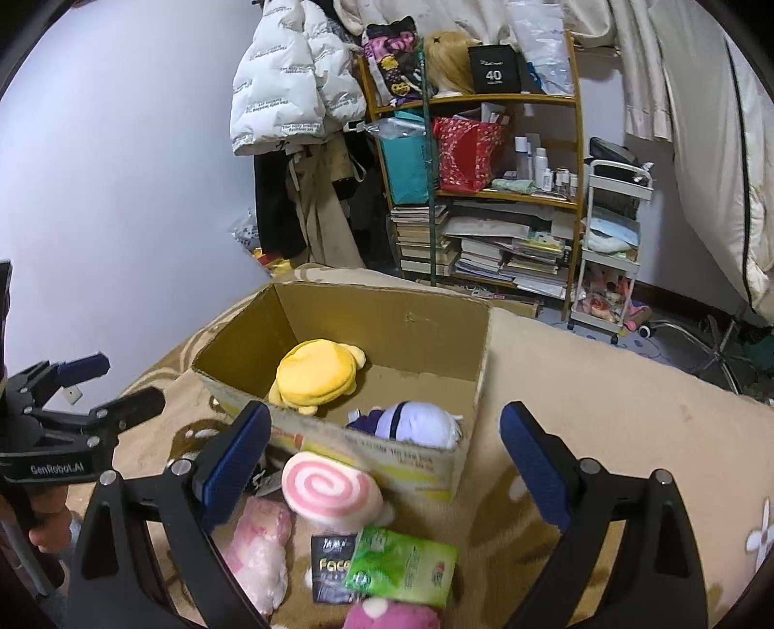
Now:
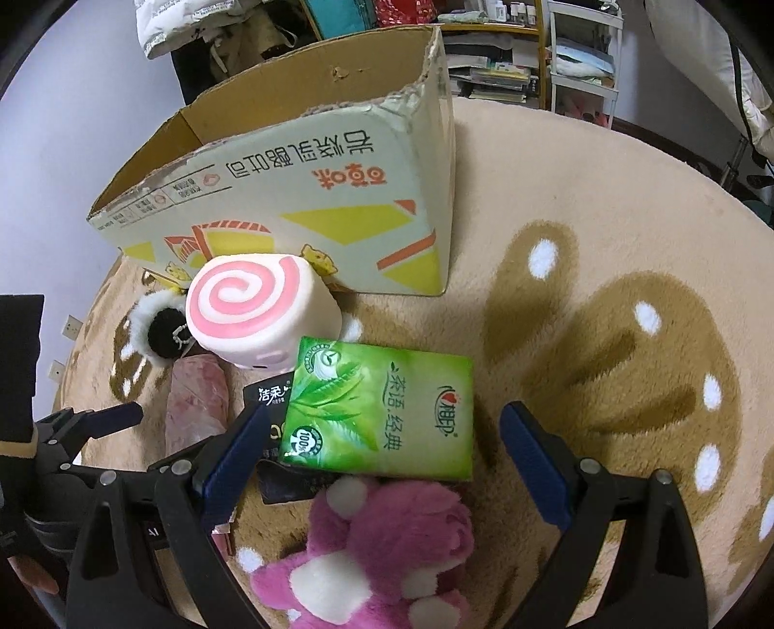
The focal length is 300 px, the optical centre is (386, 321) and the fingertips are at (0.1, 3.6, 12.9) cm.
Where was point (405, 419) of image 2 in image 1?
[416, 575]
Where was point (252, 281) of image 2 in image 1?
[337, 483]
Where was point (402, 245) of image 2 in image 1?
[431, 487]
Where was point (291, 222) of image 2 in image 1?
[371, 462]
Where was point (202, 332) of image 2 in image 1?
[294, 501]
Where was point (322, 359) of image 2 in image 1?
[377, 540]
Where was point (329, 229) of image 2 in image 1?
[393, 472]
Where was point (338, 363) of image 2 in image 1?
[385, 543]
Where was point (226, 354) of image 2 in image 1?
[310, 519]
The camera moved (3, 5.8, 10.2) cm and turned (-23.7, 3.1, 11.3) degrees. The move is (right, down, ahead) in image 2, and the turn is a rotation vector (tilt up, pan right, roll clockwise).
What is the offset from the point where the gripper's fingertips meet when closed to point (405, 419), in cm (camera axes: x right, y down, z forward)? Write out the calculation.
In image 1: (416, 575)
Lens distortion: too large to triangulate
Estimated depth ~ 10.5 cm
Right of the camera ~ 0.7 cm
Down from the camera ~ 3.6 cm
From the fingertips = (right, down, depth) - fingertips = (0.7, 3.6, 10.5) - (0.1, 3.6, 12.9) = (0.6, 0.0, -2.4) cm
Between the fingers? yes
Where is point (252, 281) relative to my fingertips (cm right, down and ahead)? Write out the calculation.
In image 1: (337, 483)
Lens distortion: too large to triangulate
Estimated depth ~ 13.1 cm
Right of the camera ~ -6.3 cm
Down from the camera ~ -1.9 cm
From the fingertips = (right, down, depth) - fingertips = (-6.3, -1.9, 13.1) - (0.1, 3.6, 12.9) = (-6.4, -5.5, 0.2) cm
Between the fingers? no
